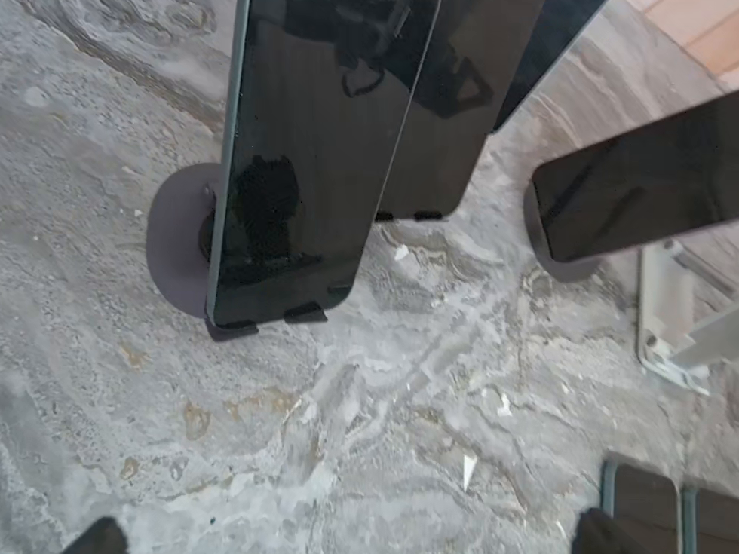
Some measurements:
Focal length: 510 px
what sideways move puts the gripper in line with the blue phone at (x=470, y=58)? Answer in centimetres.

6.4 centimetres to the right.

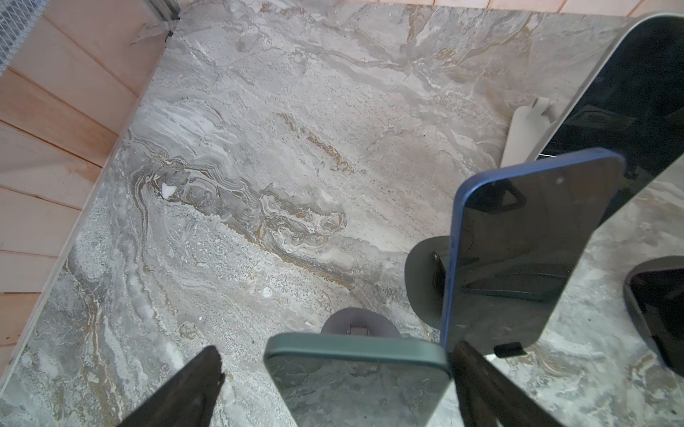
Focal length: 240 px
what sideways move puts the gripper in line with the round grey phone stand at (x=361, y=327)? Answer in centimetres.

2.7 centimetres to the right.

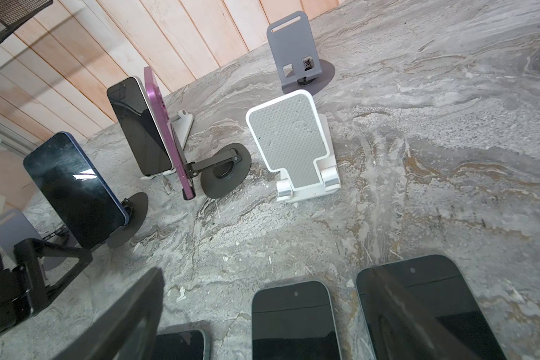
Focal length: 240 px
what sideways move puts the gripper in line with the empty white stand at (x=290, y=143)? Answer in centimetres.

2.8 centimetres to the right.

